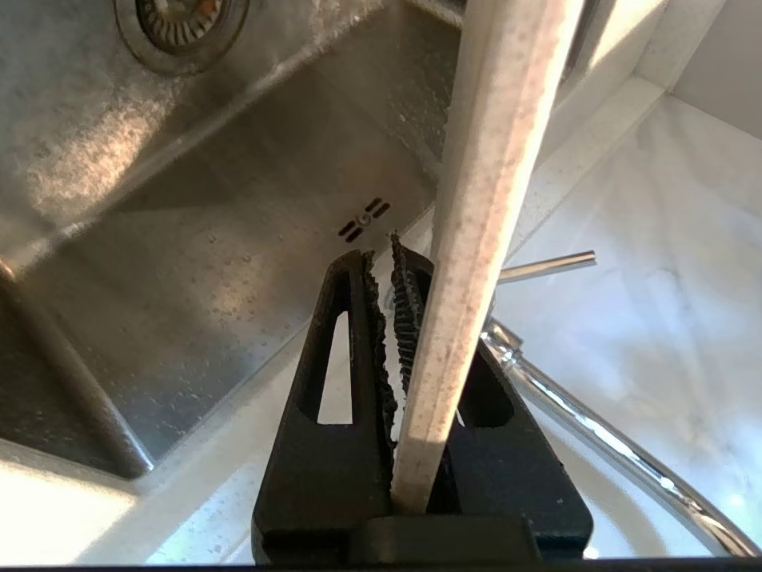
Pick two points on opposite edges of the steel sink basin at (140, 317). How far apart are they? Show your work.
Actual span ≈ 29.5 cm
Opposite edges: (140, 65), (140, 474)
Span in pixels = 474 − 65 = 409 px
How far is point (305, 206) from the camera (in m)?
0.427
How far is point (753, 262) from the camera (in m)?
0.495
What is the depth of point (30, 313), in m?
0.389
